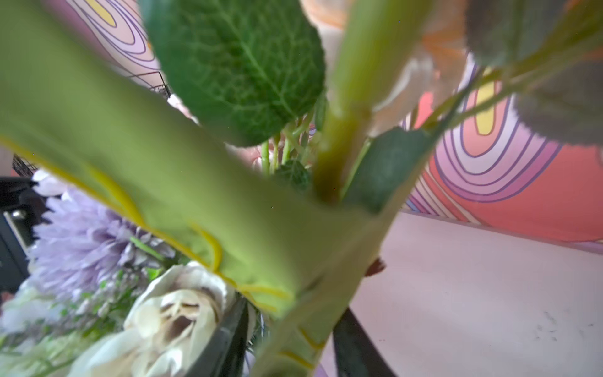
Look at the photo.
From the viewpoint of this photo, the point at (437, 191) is 49.7 cm away.
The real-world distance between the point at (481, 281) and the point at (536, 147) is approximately 23.9 cm.
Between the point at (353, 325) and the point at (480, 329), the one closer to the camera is the point at (353, 325).
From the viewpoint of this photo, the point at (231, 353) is 7.2 cm away.
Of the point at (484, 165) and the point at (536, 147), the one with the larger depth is the point at (484, 165).
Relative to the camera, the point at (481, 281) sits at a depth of 35.2 cm.
